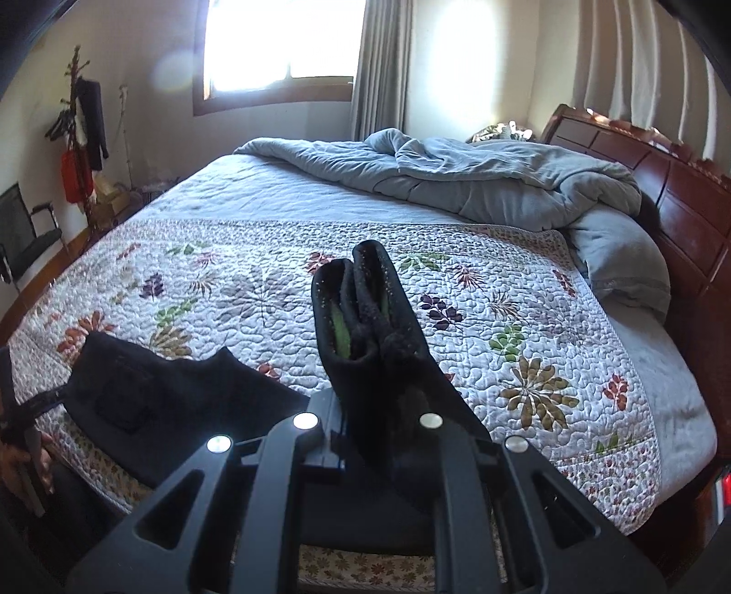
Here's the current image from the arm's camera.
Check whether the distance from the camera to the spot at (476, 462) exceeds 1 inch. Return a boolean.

True

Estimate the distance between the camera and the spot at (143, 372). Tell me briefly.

Somewhere near 11.9 inches.

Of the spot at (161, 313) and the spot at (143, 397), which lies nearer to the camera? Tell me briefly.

That would be the spot at (143, 397).

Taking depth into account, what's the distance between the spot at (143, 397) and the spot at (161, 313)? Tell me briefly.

It's about 8.3 inches.

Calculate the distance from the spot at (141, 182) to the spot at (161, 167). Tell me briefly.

About 13.0 inches.

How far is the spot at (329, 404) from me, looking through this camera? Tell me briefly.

Close to 3.5 inches.

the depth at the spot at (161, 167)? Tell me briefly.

About 75.1 inches from the camera.

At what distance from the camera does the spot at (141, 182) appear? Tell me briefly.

Roughly 76.8 inches from the viewpoint.

